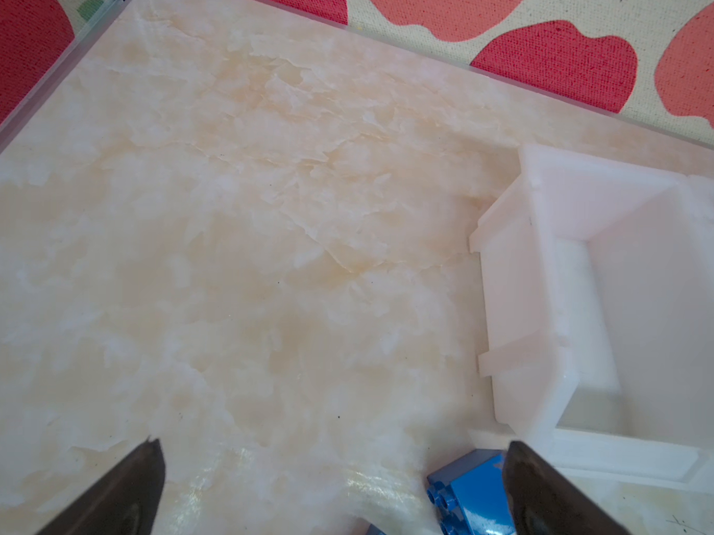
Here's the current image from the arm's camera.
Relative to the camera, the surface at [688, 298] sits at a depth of 23 centimetres.
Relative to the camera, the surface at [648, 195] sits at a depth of 26 centimetres.
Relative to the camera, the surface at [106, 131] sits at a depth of 26 centimetres.
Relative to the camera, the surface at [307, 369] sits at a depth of 23 centimetres.
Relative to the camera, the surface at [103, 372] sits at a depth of 20 centimetres.
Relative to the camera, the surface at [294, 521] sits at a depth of 19 centimetres.
